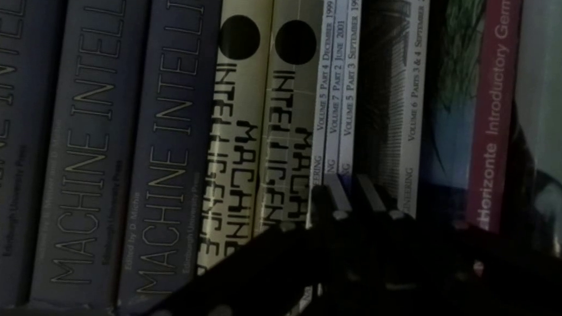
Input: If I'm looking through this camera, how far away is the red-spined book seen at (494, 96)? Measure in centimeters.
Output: Roughly 16 centimeters.
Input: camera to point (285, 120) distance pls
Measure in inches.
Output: Roughly 8 inches.
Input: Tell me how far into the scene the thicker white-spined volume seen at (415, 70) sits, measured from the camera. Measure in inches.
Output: Roughly 7 inches.
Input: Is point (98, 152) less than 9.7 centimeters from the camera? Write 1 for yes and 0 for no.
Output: 0
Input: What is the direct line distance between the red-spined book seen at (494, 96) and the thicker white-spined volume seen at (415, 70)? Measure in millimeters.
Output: Roughly 34 millimeters.
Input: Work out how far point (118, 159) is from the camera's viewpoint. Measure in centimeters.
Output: Roughly 19 centimeters.
